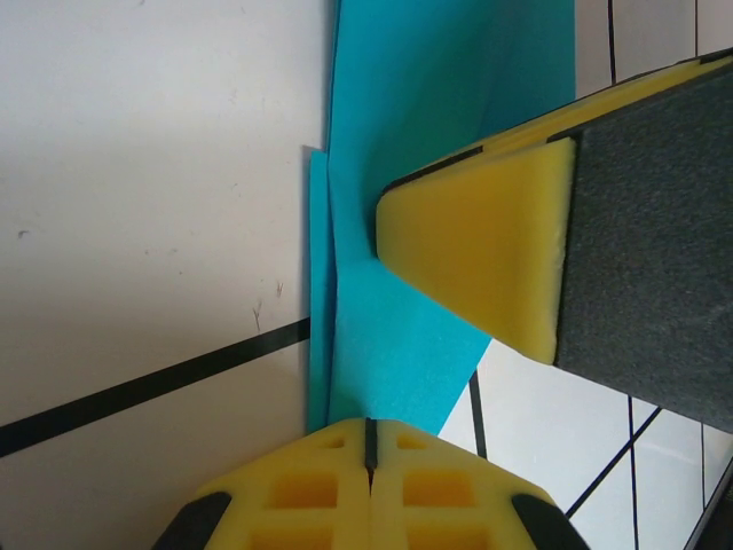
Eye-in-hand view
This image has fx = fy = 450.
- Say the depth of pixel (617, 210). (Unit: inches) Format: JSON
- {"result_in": 2.5}
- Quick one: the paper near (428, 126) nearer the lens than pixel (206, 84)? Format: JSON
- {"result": false}
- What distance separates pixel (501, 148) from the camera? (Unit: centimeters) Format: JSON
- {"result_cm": 7.8}
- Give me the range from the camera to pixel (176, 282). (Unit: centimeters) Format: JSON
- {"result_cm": 7.2}
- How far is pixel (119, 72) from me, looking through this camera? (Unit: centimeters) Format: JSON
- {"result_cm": 6.5}
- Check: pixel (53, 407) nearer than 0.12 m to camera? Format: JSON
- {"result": true}
